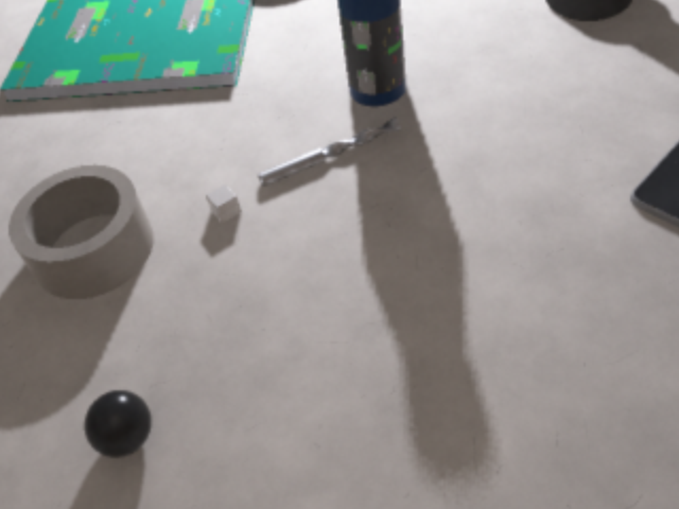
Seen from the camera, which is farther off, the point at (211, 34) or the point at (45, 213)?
the point at (211, 34)

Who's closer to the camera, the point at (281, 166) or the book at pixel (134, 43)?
the point at (281, 166)

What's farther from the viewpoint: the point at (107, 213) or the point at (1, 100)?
the point at (1, 100)

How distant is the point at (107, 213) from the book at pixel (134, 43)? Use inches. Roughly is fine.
9 in

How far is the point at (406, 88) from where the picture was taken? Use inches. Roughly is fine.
28 in

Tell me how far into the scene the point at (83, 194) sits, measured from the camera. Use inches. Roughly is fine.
25 in

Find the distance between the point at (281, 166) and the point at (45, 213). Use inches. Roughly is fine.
8 in

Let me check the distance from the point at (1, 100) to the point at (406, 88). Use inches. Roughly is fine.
16 in

